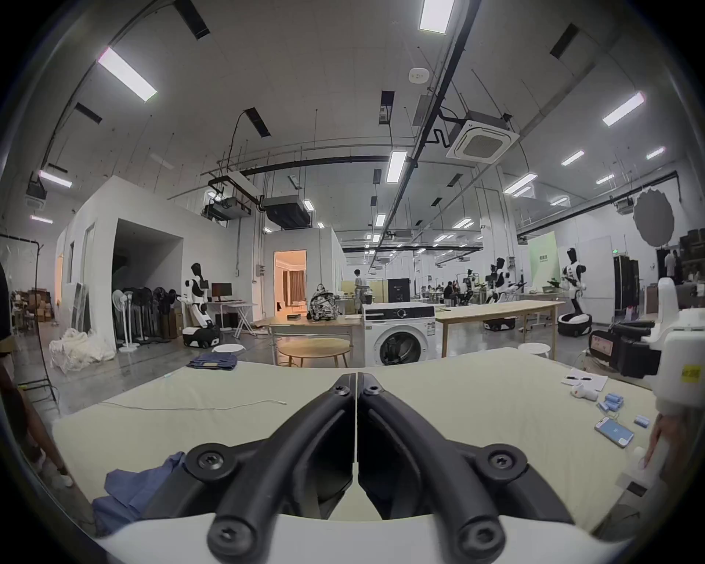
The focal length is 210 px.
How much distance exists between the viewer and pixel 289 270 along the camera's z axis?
688.7 centimetres

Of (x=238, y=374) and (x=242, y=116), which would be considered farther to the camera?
(x=242, y=116)

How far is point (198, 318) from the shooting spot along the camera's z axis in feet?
10.220

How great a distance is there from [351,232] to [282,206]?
407.2 cm

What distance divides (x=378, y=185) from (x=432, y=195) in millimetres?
2595

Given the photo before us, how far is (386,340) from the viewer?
1.643m

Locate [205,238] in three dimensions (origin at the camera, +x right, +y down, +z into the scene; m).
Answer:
(-4.055, -1.218, 4.741)

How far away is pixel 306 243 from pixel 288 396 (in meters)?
6.352

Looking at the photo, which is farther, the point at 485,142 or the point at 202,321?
the point at 202,321

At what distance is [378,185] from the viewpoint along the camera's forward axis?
25.798 ft

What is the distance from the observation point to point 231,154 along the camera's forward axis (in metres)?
5.010

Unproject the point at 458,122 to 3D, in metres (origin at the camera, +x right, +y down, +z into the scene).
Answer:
(1.597, -2.427, 2.305)

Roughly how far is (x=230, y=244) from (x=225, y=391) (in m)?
6.417

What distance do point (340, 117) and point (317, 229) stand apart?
11.874ft

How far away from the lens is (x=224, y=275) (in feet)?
18.016

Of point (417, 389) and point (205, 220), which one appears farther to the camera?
point (205, 220)

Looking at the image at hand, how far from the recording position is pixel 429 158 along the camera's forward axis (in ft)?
19.538

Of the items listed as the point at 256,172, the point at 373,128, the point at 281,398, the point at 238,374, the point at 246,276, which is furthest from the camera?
the point at 246,276

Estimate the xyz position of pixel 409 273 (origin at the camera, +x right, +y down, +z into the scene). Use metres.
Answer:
(2.324, -0.358, 8.373)

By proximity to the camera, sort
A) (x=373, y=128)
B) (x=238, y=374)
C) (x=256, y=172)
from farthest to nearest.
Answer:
(x=373, y=128), (x=256, y=172), (x=238, y=374)

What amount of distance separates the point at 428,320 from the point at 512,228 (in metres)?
6.588

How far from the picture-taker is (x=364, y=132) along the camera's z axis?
4.789 m

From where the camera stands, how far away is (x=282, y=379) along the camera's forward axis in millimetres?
911
